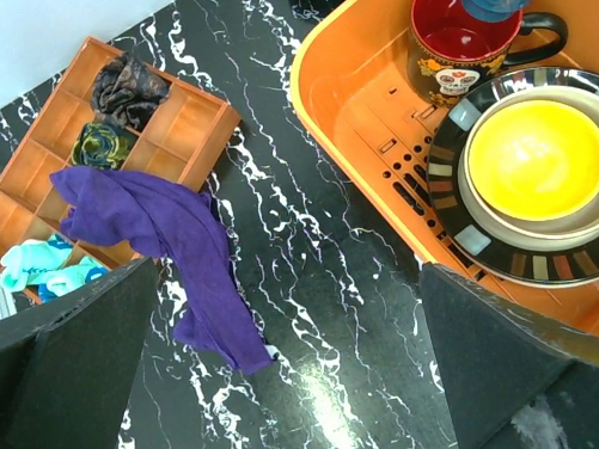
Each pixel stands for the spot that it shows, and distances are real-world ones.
| pixel (104, 319) → pixel (281, 271) length | 47.3 cm. |
| pixel (98, 320) depth from viewpoint | 10.7 cm. |
| far object pixel (104, 319) vs pixel (255, 265) | Pixel (255, 265). |
